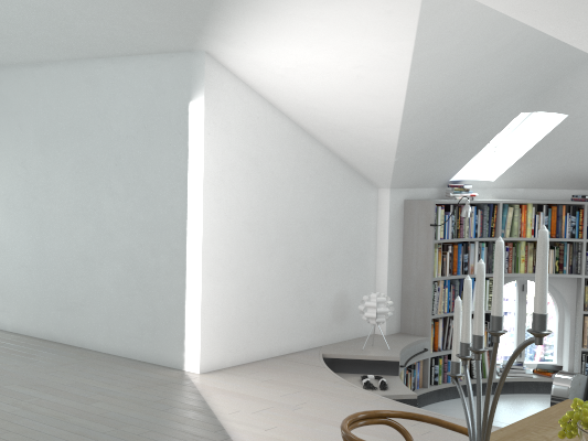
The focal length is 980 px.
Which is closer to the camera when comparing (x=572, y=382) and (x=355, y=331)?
(x=572, y=382)

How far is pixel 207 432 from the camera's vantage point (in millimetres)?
6274

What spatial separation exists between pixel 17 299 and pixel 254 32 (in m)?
3.89

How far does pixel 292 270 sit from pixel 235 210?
993mm

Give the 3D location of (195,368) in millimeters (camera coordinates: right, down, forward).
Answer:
(-803, 1212, 7954)

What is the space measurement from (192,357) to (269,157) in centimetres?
186

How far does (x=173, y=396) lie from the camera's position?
7.17 meters

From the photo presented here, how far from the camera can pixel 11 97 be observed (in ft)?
30.6

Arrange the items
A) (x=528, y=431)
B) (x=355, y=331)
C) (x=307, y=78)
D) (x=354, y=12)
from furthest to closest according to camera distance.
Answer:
(x=355, y=331)
(x=307, y=78)
(x=354, y=12)
(x=528, y=431)

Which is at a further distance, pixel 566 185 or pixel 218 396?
pixel 566 185

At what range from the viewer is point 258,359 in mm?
8533

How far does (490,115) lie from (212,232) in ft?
9.36

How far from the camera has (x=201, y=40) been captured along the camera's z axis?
7587mm

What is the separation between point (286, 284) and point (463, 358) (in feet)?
20.3

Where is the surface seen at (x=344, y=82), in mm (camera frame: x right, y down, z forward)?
(390, -1075, 7645)

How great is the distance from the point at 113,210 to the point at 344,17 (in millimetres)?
2965

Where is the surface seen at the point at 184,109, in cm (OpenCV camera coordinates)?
(-89, -90, 792)

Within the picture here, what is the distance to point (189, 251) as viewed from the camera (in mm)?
7950

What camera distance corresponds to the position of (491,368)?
7.77 ft

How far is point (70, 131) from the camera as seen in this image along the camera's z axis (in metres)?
8.80

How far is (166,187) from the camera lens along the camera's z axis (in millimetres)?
8082

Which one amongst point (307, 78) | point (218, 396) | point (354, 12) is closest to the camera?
point (354, 12)

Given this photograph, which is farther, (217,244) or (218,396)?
(217,244)
